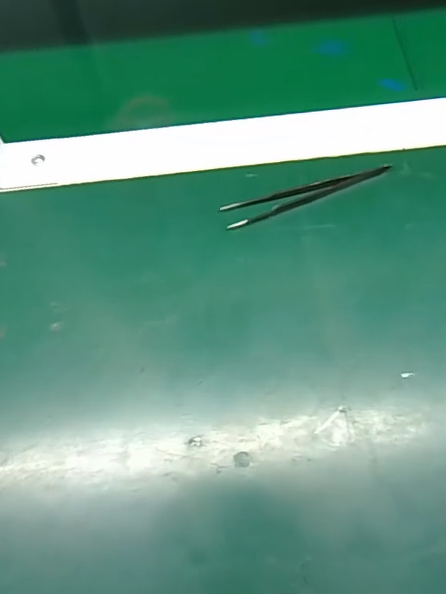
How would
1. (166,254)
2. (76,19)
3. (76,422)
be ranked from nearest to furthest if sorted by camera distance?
(76,422) < (166,254) < (76,19)

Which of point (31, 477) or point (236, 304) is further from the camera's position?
point (236, 304)

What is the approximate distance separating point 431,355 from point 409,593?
0.123m

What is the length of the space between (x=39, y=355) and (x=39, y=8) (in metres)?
0.559

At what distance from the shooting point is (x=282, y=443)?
0.944 feet

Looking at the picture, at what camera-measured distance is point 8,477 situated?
28.1cm

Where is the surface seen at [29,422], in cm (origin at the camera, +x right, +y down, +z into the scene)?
(-11.4, 7.3, 29.5)

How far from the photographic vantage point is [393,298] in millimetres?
315

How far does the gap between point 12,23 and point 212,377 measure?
592mm

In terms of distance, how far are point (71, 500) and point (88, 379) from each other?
66 millimetres

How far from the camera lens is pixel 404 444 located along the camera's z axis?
0.290 m

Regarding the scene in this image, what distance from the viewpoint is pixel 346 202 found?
339mm

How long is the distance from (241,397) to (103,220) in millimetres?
150

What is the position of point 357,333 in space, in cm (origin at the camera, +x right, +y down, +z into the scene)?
(8.1, 2.2, 31.1)

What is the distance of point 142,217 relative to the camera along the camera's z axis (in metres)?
0.337

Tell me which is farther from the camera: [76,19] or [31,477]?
[76,19]

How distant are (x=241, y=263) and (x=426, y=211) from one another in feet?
0.422

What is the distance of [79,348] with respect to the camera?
0.310m

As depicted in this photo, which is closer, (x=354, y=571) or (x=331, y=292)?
(x=354, y=571)

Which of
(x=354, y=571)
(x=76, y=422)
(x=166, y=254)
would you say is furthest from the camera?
(x=166, y=254)

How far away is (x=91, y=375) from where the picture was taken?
1.002 feet

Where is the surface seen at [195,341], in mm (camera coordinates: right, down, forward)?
(-17, 27, 311)

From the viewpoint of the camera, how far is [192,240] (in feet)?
1.077
